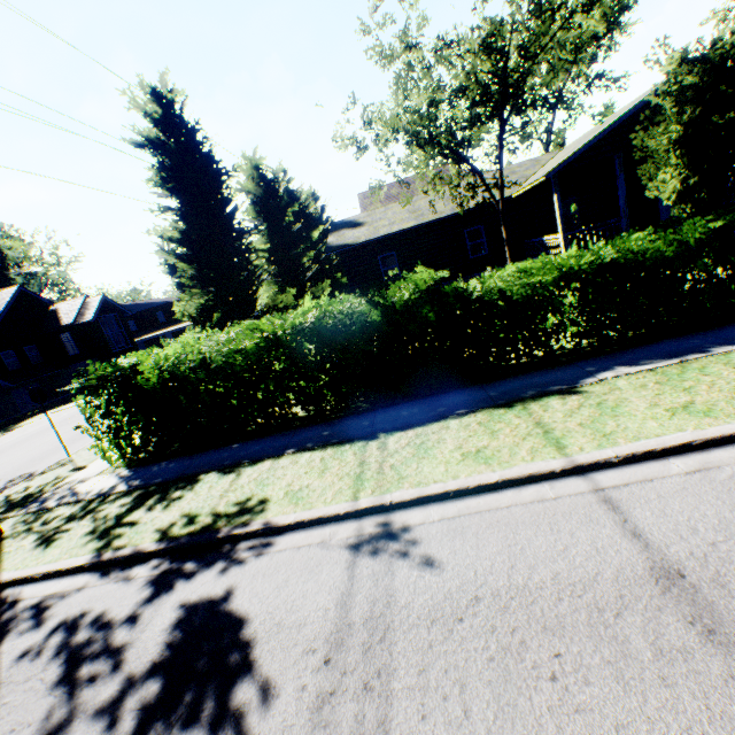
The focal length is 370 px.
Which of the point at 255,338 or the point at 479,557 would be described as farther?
the point at 255,338

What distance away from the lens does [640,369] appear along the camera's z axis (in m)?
6.11

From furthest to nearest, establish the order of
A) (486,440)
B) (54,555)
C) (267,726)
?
(54,555) → (486,440) → (267,726)

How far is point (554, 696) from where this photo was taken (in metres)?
2.35

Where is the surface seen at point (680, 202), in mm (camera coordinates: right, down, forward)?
(9374, -4936, 11008)

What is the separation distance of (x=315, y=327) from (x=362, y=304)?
3.55 ft

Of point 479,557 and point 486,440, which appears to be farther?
point 486,440

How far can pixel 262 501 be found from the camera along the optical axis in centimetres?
550

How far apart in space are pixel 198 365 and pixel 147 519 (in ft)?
10.4

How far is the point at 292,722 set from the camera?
2635mm

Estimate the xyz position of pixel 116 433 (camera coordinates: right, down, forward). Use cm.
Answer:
(-581, 153, 851)

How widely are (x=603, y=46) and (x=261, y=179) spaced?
16.6 meters

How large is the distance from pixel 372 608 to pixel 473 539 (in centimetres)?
121

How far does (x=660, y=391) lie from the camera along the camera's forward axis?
527 centimetres

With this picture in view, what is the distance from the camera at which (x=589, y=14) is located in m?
7.84

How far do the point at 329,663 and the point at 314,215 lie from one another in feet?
111

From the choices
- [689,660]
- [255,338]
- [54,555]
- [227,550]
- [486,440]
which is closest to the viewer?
[689,660]

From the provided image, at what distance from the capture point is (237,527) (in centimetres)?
502

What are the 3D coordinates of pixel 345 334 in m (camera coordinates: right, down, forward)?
(-0.45, -0.66, 7.39)

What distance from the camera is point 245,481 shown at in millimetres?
6285

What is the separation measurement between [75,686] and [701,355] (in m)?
9.12

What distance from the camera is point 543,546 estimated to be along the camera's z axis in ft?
11.4
